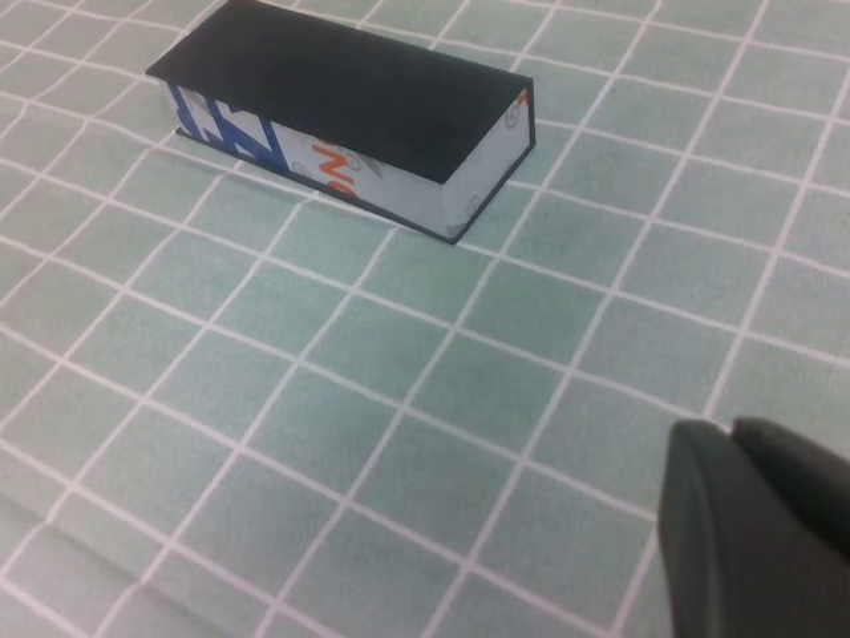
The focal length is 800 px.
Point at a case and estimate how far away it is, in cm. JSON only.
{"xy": [339, 87], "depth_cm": 36.2}
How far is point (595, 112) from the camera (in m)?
0.383
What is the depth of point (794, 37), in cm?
39.1
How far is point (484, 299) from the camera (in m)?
0.325
